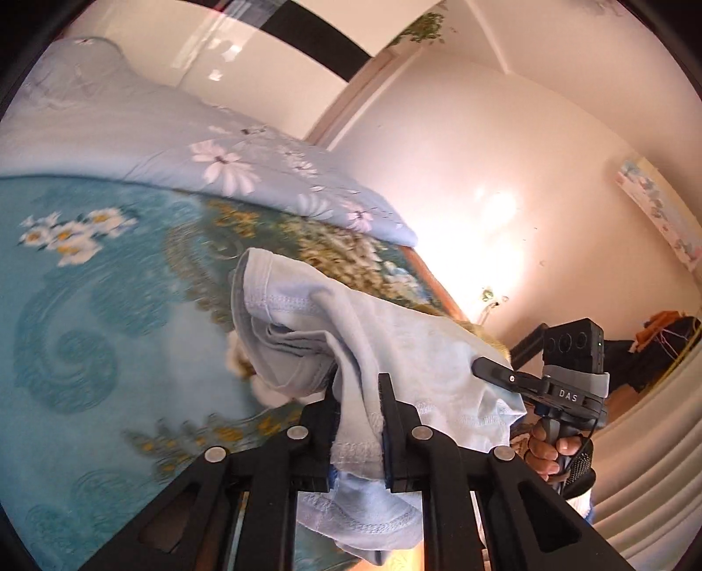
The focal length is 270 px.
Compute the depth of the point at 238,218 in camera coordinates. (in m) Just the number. 0.519
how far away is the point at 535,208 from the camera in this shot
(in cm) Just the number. 164.6
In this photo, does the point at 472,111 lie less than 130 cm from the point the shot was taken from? no
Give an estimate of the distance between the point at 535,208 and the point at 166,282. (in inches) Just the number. 88.9
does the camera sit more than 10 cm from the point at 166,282 yes
